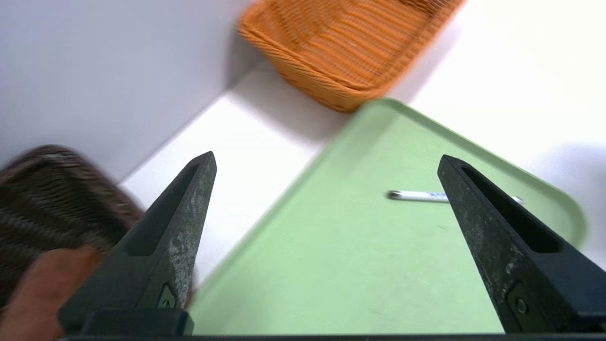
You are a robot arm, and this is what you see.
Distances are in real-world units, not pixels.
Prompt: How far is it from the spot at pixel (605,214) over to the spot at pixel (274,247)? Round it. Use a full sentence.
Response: The estimated distance from the spot at pixel (274,247) to the spot at pixel (605,214) is 35cm.

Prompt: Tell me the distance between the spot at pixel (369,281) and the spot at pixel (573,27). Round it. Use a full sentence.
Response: The spot at pixel (369,281) and the spot at pixel (573,27) are 49cm apart.

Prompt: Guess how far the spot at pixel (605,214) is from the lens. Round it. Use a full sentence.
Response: The image puts the spot at pixel (605,214) at a depth of 32cm.

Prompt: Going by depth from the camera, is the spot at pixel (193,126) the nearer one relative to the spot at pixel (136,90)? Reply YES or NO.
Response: NO.

